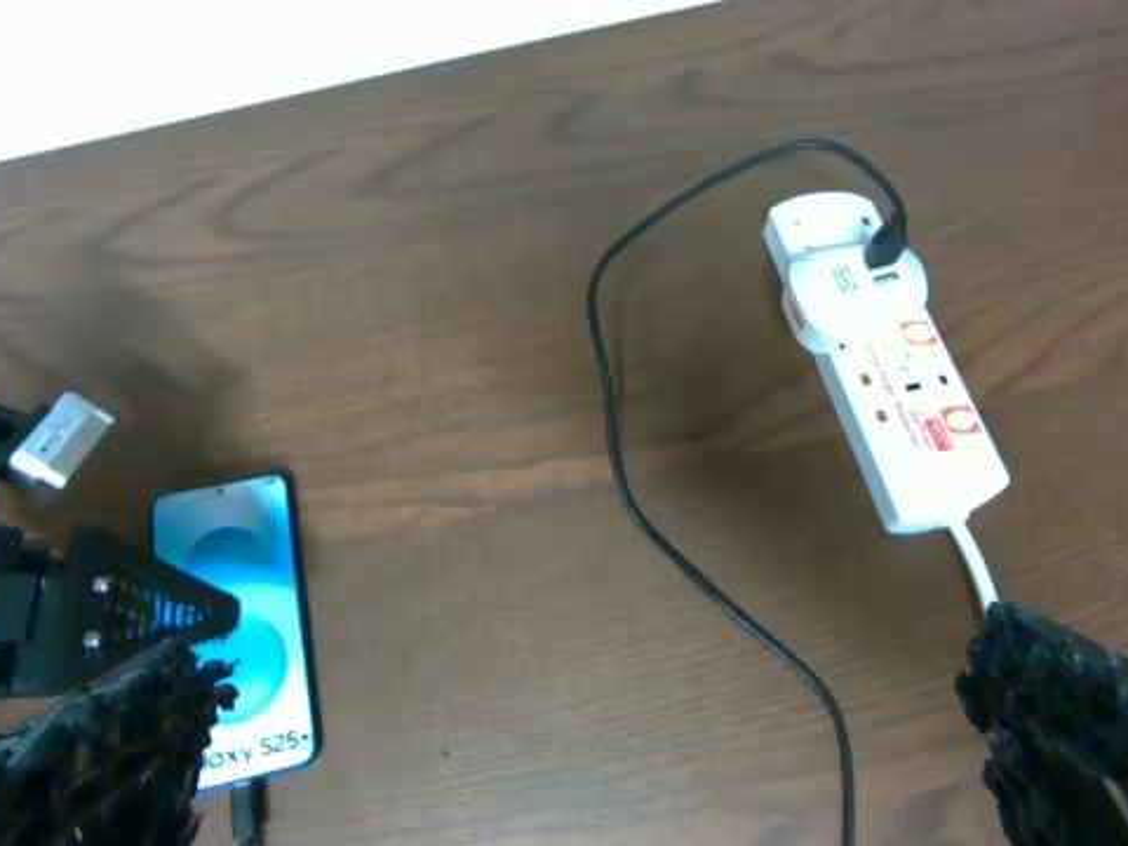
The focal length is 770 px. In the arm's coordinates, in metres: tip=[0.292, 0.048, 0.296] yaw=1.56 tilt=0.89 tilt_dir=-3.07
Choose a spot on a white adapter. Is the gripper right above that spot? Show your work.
White adapter: at (856, 306)
Spot straight below the gripper: (623, 772)
Offset right in the image ≈ 0.129 m
Offset up in the image ≈ 0.222 m
Image right, in the arm's axes = (cos(yaw), sin(yaw)) = (cos(1.56), sin(1.56)) = (0.011, 1.000)
Image up, in the arm's axes = (-sin(yaw), cos(yaw)) = (-1.000, 0.011)
Move = offset right × image right + offset up × image up = 0.129 × (0.011, 1.000) + 0.222 × (-1.000, 0.011) = (-0.221, 0.131) m
New position = tip + move = (0.292, 0.048) + (-0.221, 0.131) = (0.071, 0.179) m
Length of the move = √((-0.221)² + 0.131²) = 0.257 m
Lined up (within 0.02 m)? 0.257 ≥ 0.02, so no
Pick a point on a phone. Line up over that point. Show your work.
Phone: at (224, 525)
Spot straight below the gripper: (623, 772)
Offset right in the image ≈ -0.222 m
Offset up in the image ≈ 0.125 m
Image right, in the arm's axes = (cos(yaw), sin(yaw)) = (cos(1.56), sin(1.56)) = (0.011, 1.000)
Image up, in the arm's axes = (-sin(yaw), cos(yaw)) = (-1.000, 0.011)
Move = offset right × image right + offset up × image up = -0.222 × (0.011, 1.000) + 0.125 × (-1.000, 0.011) = (-0.127, -0.221) m
New position = tip + move = (0.292, 0.048) + (-0.127, -0.221) = (0.165, -0.173) m
Length of the move = √((-0.127)² + (-0.221)²) = 0.255 m
Already lined up (within 0.02 m)? 0.255 ≥ 0.02, so no
